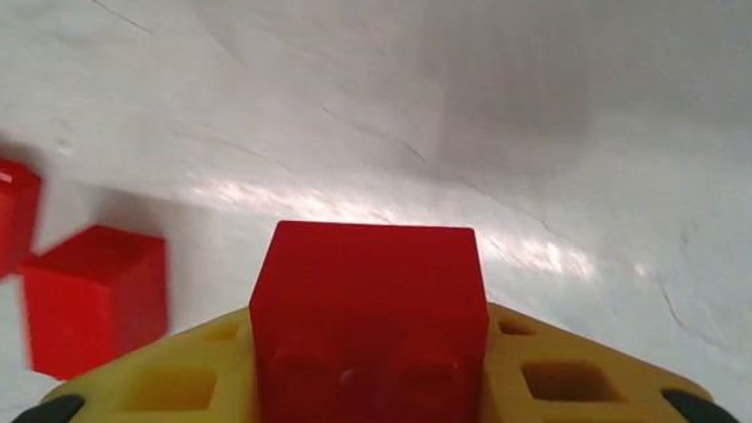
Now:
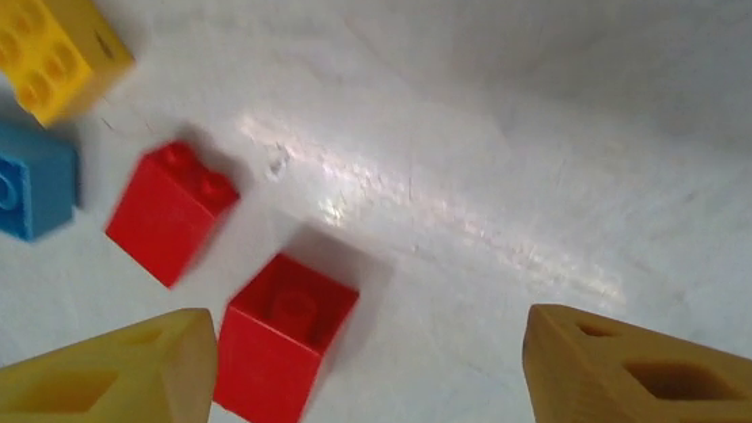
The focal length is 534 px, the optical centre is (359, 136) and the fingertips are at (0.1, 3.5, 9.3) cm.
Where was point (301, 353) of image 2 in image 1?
[91, 291]
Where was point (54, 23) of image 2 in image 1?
out of view
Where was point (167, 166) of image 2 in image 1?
out of view
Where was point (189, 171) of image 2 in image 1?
out of view
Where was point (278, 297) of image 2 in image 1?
[81, 254]
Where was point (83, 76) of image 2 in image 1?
out of view
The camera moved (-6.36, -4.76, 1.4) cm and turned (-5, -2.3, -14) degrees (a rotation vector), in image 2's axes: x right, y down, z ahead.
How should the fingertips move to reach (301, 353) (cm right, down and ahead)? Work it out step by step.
Match in image 1: (91, 291)
Lens distortion: small
Without the rotation = (91, 291) rotated by (5, 2.3, 14) degrees = (98, 176)
Parallax in x = 98 − 301 = -203 px
Pixels from centre = 98 − 359 = -261 px
Depth = (focal length × move right − pixels from centre × move ahead) / parallax = (534 × (-6.36) − (-261) × 1.4) / (-203) = (-3396.24 − (-365.4)) / (-203) = -3030.84 / (-203) = 14.9 cm
Right of the camera = (x − centre x) × depth / focal length = (301 − 359) × 14.9 / 534 = -1.6 cm
Down from the camera = (y − centre y) × depth / focal length = (353 − 136) × 14.9 / 534 = 6.1 cm
From the fingertips = (right, down, depth) − fingertips = (-1.6, 6.1, 14.9) − (0.1, 3.5, 9.3) = (-1.7, 2.6, 5.6) cm
Would the fingertips close on that exact spot? no
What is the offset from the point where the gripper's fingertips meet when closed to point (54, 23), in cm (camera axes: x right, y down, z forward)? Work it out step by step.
Match in image 1: out of view, so can't triangulate
Depth ≈ 16.0 cm
Right of the camera = (x − centre x) × depth / focal length = (54 − 359) × 16.0 / 534 = -9.1 cm
Down from the camera = (y − centre y) × depth / focal length = (23 − 136) × 16.0 / 534 = -3.4 cm
From the fingertips = (right, down, depth) − fingertips = (-9.1, -3.4, 16.0) − (0.1, 3.5, 9.3) = (-9.2, -6.9, 6.7) cm
Would the fingertips close on that exact spot? no
